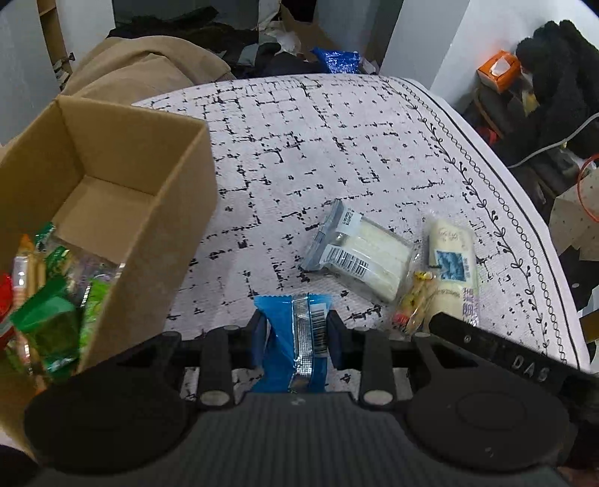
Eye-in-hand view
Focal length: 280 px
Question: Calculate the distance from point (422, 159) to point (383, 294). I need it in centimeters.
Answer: Close to 19.9 centimeters.

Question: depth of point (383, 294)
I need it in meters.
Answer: Its depth is about 0.187 meters.

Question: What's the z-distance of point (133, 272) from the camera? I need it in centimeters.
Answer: The camera is 10.9 centimeters from point (133, 272).

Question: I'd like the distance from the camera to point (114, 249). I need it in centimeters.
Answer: 19.0 centimeters.

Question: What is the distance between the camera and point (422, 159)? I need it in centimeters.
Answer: Around 29.7 centimeters.

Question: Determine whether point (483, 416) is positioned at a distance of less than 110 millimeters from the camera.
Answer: yes

